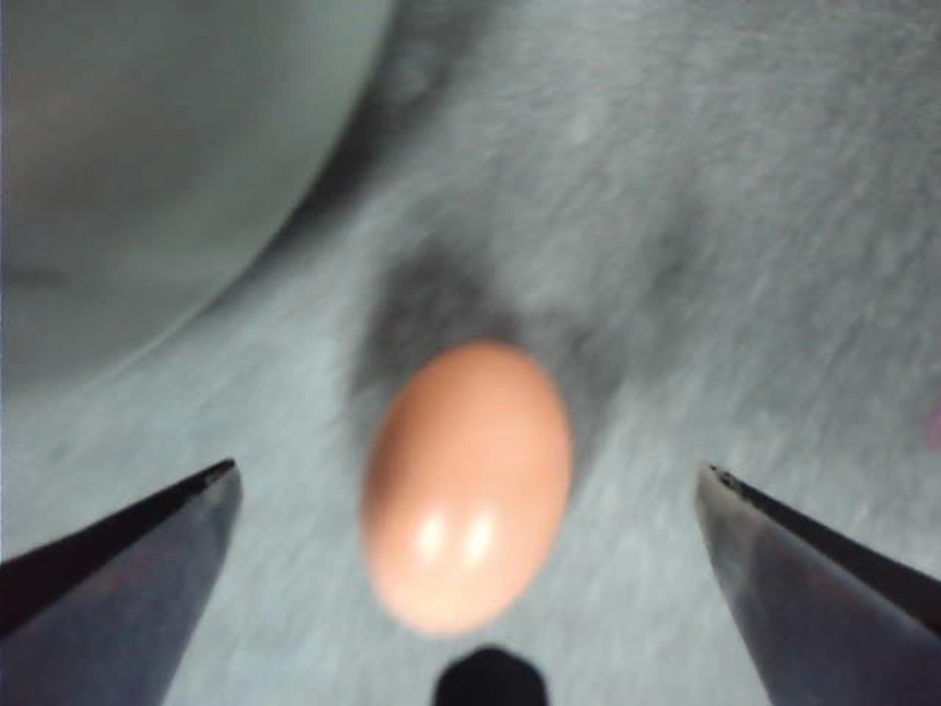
Estimate the straight-line distance from the gripper tips to the egg. (in inches) Reply in plain English.
It's 0.3in.
